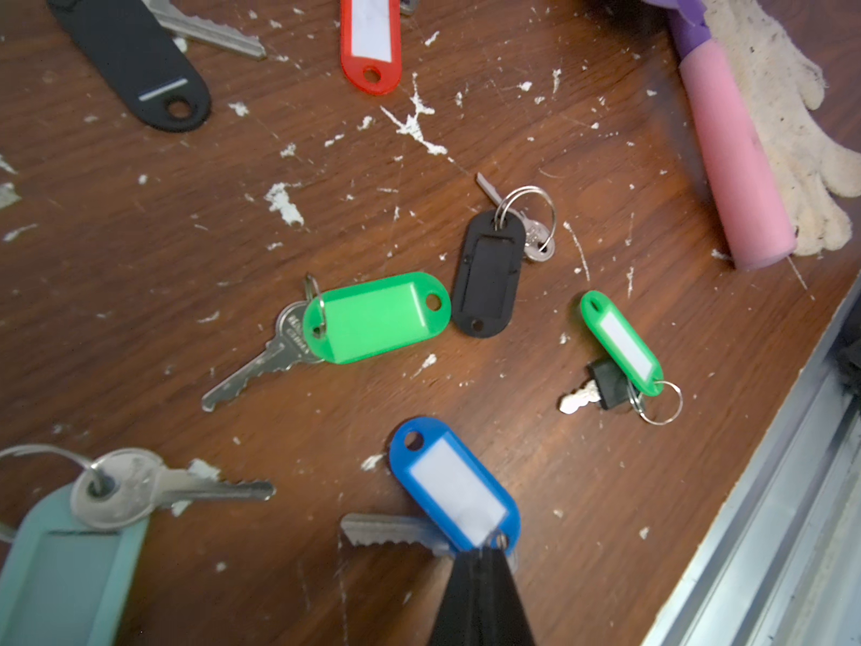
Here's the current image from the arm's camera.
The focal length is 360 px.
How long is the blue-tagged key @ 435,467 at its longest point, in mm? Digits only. 52
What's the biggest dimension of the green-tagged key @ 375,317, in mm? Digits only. 49
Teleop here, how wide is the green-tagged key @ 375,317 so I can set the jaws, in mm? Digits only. 22
